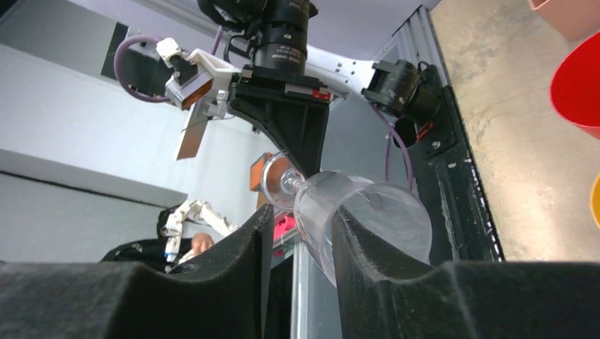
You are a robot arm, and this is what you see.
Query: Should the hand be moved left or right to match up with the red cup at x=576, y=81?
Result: right
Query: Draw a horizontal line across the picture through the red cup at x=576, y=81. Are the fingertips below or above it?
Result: below
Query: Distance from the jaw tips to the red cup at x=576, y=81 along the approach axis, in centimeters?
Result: 14 centimeters
